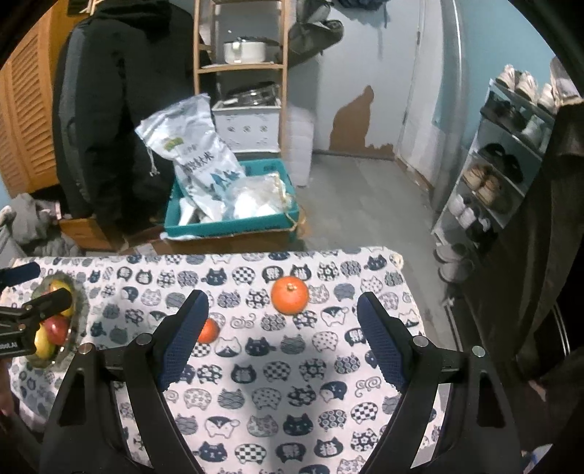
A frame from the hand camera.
1. In this image, is the big orange narrower than 1 inch? True or false?
False.
